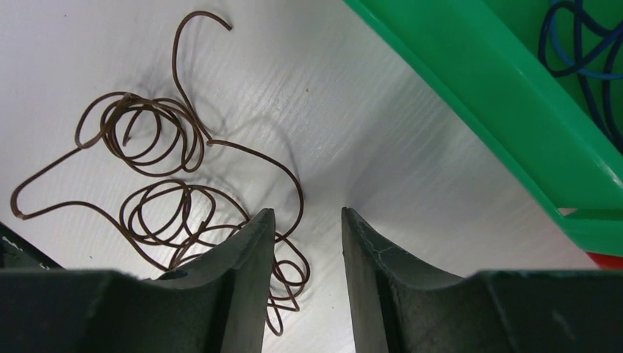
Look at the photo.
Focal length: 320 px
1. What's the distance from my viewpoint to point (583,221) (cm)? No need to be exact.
It's about 9 cm away.
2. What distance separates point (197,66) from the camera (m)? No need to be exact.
Roughly 0.14 m from the viewpoint.
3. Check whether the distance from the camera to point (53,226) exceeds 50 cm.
No.
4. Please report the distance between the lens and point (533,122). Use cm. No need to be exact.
Estimated at 8 cm.
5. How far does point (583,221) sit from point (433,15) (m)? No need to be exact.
approx 0.07 m
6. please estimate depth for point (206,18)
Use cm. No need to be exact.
I'd say 14 cm.
